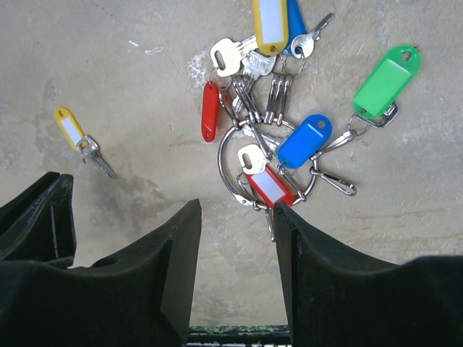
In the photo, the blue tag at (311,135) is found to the right of the gripper.
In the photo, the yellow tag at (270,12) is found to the right of the gripper.
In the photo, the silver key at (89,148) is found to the left of the gripper.
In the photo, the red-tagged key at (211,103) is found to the left of the gripper.
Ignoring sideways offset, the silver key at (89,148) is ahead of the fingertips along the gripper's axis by 5.0 in.
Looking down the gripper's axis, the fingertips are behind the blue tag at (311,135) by 2.8 in.
